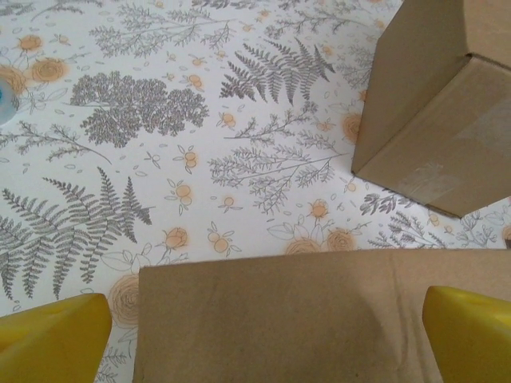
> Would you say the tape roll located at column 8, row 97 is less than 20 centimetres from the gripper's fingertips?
Nope.
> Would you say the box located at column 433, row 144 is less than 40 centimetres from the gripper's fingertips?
Yep.
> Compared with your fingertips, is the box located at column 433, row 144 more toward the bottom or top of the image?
Top.
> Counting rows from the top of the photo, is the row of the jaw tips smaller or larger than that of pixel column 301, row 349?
Smaller.
